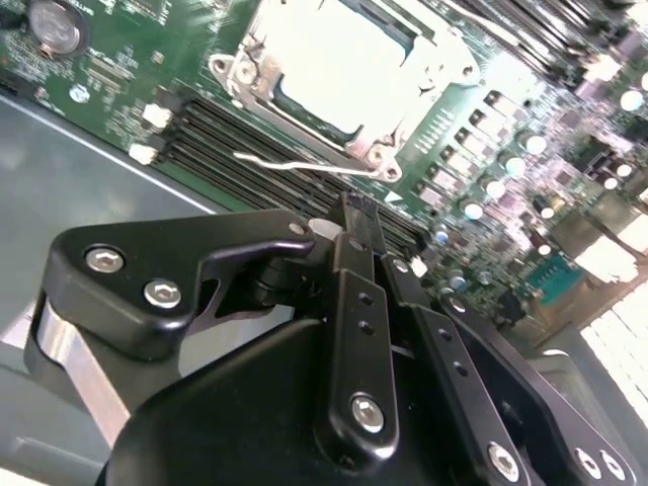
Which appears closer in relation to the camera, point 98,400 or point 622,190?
point 98,400

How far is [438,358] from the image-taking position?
86 mm

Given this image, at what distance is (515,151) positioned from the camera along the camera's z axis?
0.190m

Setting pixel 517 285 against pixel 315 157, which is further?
pixel 517 285

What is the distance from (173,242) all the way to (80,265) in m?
0.020

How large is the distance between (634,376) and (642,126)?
0.352 ft

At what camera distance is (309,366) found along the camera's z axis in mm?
78

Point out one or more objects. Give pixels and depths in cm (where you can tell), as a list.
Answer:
- thin wire lever [295, 163]
- thin silver cpu cover [446, 76]: 17.2 cm

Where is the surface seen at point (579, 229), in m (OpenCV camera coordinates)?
(0.126, -0.005, 0.194)

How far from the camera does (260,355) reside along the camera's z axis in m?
0.075

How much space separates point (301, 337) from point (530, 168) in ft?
0.531

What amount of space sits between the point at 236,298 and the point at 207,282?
0.014 m

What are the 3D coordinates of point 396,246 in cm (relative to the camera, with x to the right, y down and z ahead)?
(4.0, 0.4, 21.6)

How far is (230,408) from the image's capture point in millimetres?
63

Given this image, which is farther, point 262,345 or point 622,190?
point 622,190

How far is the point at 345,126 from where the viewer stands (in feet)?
0.593

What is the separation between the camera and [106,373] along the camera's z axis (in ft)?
0.217

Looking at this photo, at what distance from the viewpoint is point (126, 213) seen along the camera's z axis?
0.196m
